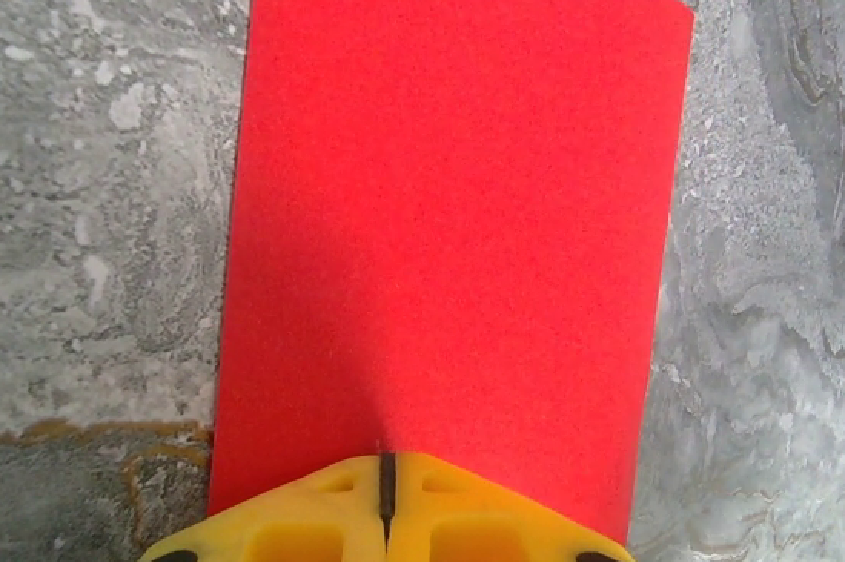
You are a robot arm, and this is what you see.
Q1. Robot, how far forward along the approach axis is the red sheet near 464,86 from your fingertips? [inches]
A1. 1.1

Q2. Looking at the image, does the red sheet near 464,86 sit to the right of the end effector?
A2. yep

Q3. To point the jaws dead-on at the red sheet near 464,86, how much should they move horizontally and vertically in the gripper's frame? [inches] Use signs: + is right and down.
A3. [0.5, -2.2]

